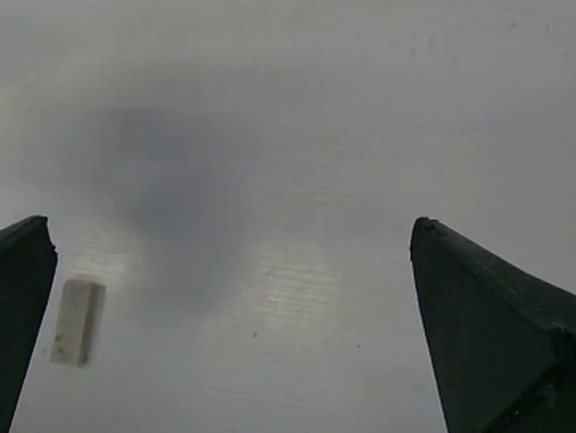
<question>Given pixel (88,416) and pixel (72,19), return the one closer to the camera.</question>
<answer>pixel (88,416)</answer>
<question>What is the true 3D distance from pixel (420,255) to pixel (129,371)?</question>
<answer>30 cm</answer>
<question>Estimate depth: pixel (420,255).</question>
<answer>15 cm</answer>
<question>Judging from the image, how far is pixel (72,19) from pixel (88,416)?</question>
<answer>29 cm</answer>
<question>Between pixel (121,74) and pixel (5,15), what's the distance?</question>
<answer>13 cm</answer>
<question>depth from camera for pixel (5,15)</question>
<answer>49 cm</answer>
